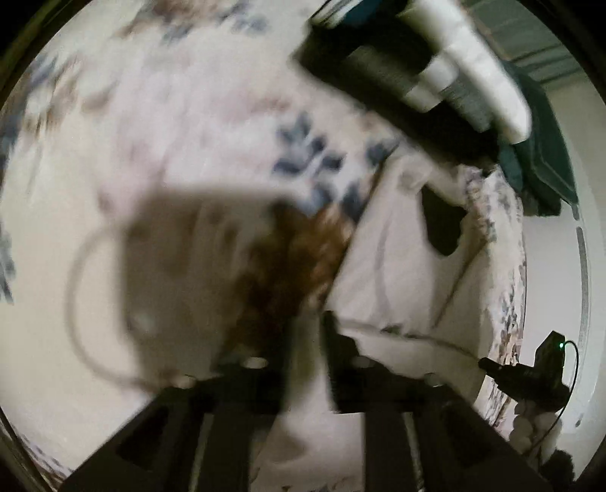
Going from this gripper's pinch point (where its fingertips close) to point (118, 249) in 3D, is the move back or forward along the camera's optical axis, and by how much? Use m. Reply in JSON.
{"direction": "back", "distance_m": 0.020}

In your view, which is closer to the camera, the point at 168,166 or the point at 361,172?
the point at 168,166

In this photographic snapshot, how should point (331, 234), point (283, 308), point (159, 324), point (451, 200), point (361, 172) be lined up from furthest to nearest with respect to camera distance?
point (451, 200) → point (361, 172) → point (331, 234) → point (283, 308) → point (159, 324)

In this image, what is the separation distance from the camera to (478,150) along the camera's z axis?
216 millimetres

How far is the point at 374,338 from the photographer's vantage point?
0.602 ft

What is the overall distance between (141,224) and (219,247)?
0.054 metres

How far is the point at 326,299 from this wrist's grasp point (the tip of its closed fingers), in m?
0.044

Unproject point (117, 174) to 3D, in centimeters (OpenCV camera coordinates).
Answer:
(-12.6, -5.5, 11.2)

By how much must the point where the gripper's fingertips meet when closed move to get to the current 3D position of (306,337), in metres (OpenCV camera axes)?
(0.002, 0.023, 0.027)

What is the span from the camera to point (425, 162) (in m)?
0.271

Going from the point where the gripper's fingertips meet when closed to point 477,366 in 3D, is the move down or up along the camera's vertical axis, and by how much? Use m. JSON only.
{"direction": "down", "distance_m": 0.140}

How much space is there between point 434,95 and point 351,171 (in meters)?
0.130

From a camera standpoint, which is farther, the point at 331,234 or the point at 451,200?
the point at 451,200

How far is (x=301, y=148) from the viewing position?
17.7 cm

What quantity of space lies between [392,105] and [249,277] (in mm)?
241

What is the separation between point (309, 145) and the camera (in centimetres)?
18.2

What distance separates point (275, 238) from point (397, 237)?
0.126m

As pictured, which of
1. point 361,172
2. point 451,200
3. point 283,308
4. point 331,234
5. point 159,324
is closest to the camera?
point 159,324

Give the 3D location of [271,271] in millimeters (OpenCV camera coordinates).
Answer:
(-22, 11, 154)

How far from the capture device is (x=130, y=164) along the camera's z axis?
0.381 ft

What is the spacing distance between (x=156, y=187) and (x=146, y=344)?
0.099m

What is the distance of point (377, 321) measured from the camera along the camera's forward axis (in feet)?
0.622

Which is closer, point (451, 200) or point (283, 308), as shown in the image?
point (283, 308)

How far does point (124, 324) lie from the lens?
0.106m

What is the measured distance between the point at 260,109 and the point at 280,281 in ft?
0.460

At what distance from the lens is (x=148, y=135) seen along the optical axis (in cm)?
12.2

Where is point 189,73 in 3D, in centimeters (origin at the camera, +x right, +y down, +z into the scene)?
(-9.9, -15.7, 13.5)
